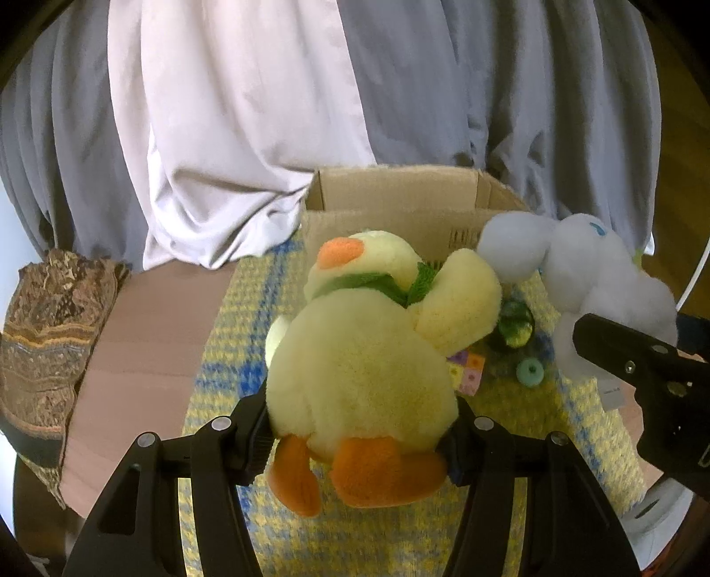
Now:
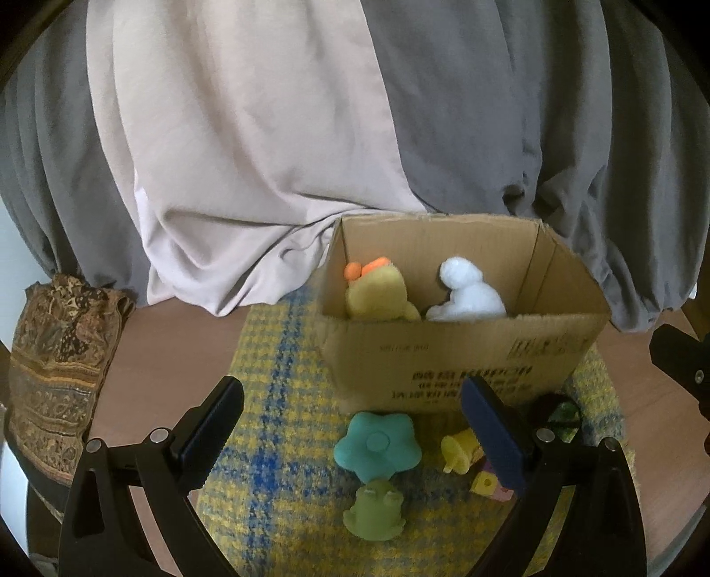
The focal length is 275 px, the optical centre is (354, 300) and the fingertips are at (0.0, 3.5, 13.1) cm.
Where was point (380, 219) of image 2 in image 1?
[349, 170]
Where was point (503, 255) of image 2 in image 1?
[450, 198]
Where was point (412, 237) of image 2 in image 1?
[374, 184]
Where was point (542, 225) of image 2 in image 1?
[481, 173]
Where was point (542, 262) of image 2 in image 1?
[484, 201]
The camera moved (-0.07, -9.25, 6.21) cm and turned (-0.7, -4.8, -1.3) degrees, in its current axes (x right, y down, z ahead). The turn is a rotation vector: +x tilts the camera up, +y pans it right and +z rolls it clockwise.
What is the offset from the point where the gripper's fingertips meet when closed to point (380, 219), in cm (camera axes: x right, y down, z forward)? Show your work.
In image 1: (349, 170)
Lens distortion: too large to triangulate
Estimated depth ≈ 26.5 cm
Right of the camera ≈ 2.6 cm
Down from the camera ≈ -8.1 cm
Offset = (right, down, depth) - fingertips = (2.6, -8.1, 26.5) - (0.0, 3.5, 13.1) = (2.6, -11.6, 13.4) cm
Between the fingers? no
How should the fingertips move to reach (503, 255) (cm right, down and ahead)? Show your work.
In image 1: (450, 198)
Lens distortion: too large to triangulate
Estimated depth ≈ 27.3 cm
Right of the camera ≈ 16.8 cm
Down from the camera ≈ -5.0 cm
Offset = (right, down, depth) - fingertips = (16.8, -5.0, 27.3) - (0.0, 3.5, 13.1) = (16.8, -8.5, 14.2) cm
Between the fingers? no
